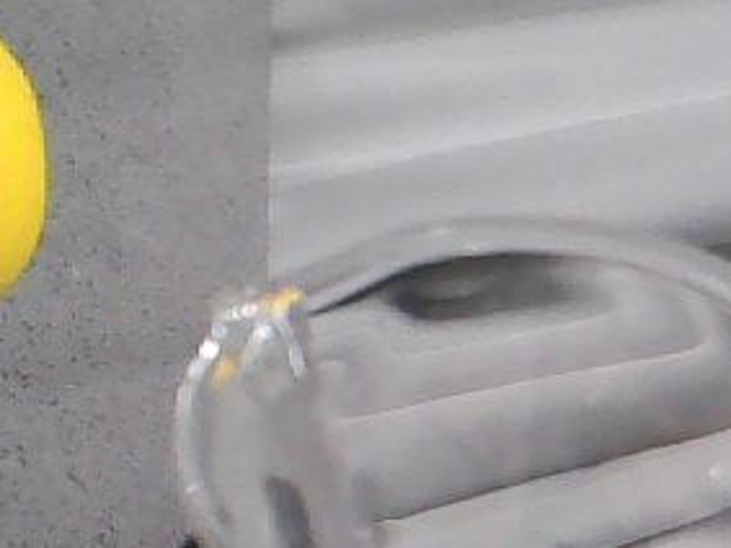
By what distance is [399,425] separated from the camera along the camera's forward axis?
11.1cm

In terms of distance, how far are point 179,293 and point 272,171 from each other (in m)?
0.165

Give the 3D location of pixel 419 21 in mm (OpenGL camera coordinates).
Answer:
(34, 156, -784)

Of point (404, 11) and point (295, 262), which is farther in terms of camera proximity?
point (404, 11)

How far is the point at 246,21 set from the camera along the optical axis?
2.435 feet

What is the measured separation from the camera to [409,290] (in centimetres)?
10.2

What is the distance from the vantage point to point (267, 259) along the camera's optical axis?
28.29 inches

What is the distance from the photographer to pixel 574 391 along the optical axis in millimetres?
112

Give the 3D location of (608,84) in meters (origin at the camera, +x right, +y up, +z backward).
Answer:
(0.141, 0.111, -0.727)

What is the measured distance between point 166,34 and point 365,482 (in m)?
0.541

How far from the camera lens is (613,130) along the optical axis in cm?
68.1

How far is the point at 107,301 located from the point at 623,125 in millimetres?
302

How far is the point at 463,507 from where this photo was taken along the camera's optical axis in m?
0.123

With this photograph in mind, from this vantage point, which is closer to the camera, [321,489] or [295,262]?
[321,489]

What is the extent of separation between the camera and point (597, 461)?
0.390 ft

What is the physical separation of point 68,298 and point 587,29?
0.391m
